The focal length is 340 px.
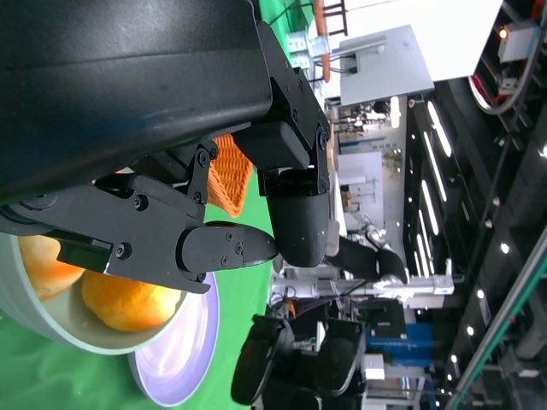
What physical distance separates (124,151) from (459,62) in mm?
2607

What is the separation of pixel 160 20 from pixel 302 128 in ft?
0.28

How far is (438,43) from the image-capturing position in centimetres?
204.4

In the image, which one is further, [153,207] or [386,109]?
[386,109]

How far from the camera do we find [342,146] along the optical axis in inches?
230.86

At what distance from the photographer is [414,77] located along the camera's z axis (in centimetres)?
133.0

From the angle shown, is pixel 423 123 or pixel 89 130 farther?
pixel 423 123

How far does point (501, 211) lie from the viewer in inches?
191.77

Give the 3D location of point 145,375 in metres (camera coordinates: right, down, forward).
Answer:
(-0.153, 0.194, 0.378)

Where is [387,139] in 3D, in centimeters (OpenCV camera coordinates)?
(185.9, -113.7, 572.5)

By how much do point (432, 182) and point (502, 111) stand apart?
5.528 feet

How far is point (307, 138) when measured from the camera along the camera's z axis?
15.5 cm

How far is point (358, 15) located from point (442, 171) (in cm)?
471.0

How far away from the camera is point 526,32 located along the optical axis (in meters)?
3.74

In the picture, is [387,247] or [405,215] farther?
[405,215]

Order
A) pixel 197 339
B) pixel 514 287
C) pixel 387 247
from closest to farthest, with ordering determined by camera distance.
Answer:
pixel 197 339
pixel 387 247
pixel 514 287

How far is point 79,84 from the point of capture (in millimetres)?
64

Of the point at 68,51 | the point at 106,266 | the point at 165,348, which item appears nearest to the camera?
the point at 68,51

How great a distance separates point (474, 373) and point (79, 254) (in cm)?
691.9

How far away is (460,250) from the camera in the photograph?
6.08 m

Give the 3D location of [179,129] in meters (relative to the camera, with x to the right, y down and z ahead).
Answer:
(-0.024, -0.019, 0.082)

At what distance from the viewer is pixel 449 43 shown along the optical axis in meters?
2.05

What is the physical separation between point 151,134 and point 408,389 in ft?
22.47
